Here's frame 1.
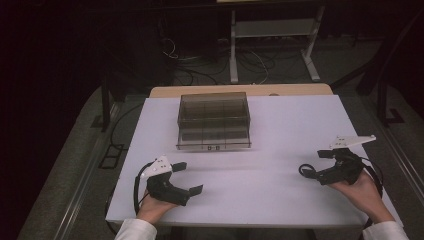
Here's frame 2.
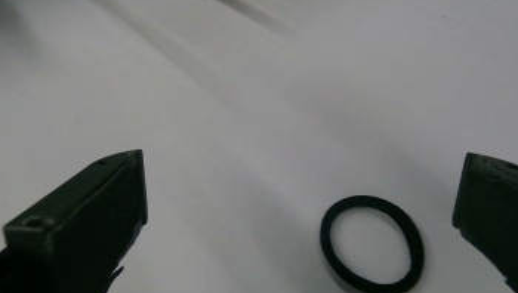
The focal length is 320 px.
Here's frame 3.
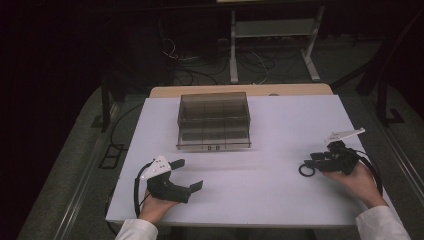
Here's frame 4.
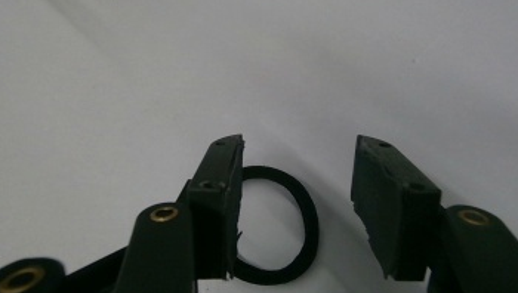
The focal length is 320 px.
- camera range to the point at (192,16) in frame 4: 180 mm.
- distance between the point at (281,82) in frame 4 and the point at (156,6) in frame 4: 97 mm.
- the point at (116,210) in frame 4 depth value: 144 mm.
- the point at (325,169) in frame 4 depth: 131 mm.
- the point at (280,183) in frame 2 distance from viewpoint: 175 mm.
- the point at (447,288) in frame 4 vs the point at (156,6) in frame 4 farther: The point at (156,6) in frame 4.
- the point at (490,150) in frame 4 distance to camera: 121 mm.
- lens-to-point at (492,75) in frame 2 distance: 181 mm.
